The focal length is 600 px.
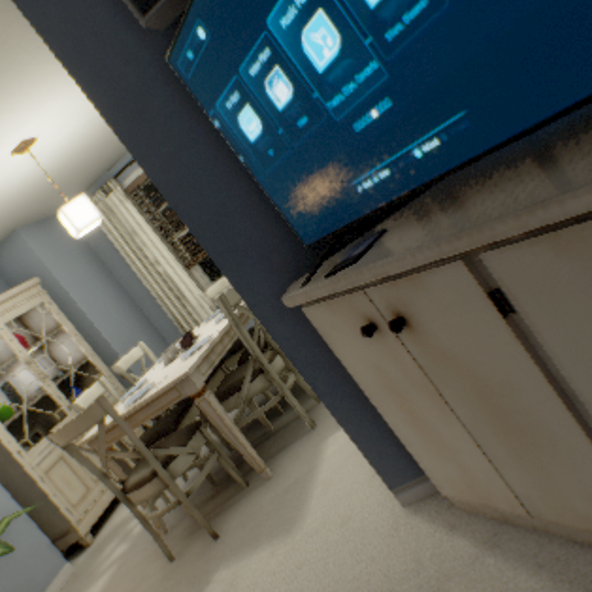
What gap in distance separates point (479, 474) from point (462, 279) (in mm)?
757

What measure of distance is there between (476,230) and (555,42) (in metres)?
0.33

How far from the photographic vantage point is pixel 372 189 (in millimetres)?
1516

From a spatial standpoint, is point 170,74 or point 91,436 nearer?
point 170,74

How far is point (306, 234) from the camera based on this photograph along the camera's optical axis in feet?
6.19

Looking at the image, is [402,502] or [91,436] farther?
[91,436]

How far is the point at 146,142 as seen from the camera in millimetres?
2041

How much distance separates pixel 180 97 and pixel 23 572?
11.3ft

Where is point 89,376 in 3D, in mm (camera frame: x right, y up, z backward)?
(-1992, -771, -5658)

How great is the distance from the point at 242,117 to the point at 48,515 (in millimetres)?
3863

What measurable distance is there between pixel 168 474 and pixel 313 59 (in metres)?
2.33

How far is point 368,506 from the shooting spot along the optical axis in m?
2.46

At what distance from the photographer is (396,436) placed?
2.21 meters

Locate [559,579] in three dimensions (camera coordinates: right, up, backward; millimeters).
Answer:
(667, -727, -1578)

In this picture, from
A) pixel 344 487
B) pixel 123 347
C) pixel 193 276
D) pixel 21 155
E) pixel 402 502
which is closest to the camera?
pixel 402 502

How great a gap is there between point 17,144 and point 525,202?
3.62 m

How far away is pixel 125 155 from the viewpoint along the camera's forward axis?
6.05 metres

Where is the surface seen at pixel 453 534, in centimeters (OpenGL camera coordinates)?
(50, -78, -198)

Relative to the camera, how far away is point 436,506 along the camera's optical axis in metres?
2.17

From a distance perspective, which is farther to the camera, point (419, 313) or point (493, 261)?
point (419, 313)

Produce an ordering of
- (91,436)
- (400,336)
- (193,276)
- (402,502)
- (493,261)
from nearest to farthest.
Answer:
(493,261) → (400,336) → (402,502) → (91,436) → (193,276)

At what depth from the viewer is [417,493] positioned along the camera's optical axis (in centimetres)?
227

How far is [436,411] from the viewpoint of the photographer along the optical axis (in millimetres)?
1722
